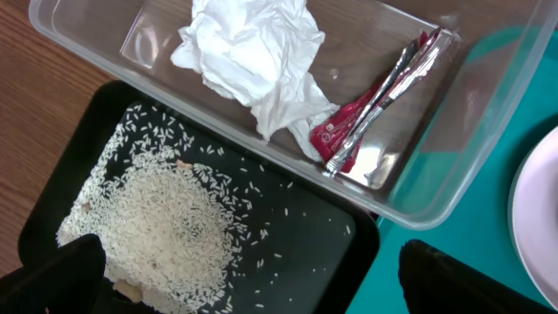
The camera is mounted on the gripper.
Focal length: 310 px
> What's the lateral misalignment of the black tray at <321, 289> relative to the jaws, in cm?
It comes to 6.1 cm to the right.
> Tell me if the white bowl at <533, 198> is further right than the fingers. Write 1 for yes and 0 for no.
1
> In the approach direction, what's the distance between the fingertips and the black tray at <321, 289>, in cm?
11.9 cm along the approach axis.
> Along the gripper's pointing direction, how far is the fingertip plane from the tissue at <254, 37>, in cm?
20.9 cm in the pointing direction.
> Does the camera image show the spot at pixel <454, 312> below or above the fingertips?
In the camera image, the spot at pixel <454, 312> is below the fingertips.
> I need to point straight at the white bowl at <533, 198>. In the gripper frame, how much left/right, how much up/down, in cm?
Move 22.2 cm to the right and 7.4 cm down.
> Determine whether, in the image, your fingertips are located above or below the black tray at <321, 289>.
In the image, the fingertips are above the black tray at <321, 289>.
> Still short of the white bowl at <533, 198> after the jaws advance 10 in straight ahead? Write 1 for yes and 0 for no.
0
